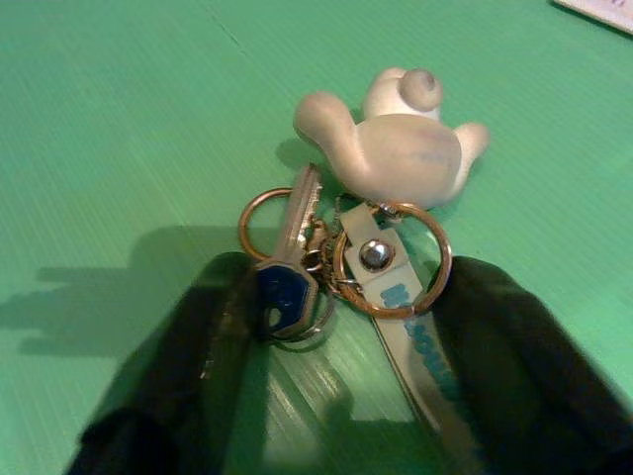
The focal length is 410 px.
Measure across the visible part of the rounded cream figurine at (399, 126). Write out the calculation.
Real span ≈ 3.5 cm
Edge pixels: (343, 183), (441, 85)
Span in pixels = √((441 − 343)² + (183 − 85)²) = 139 px
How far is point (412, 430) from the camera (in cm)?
9.1
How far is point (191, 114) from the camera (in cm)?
12.7
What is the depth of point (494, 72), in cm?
13.5
